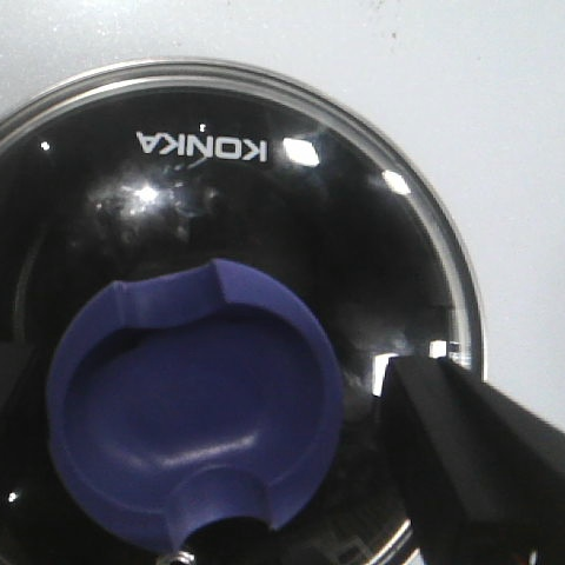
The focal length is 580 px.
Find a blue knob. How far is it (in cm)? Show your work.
Pixel: (194, 412)
Opposite edges: (48, 440), (340, 371)
Span in the image = sqrt((340 - 48)^2 + (440 - 371)^2) = 300 px
Actual span: about 6.0 cm
Depth = focal length * actual span / span in the image = 580 * 6.0 / 300 = 11.6 cm
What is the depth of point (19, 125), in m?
0.163
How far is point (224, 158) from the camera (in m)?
0.162
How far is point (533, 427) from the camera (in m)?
0.082
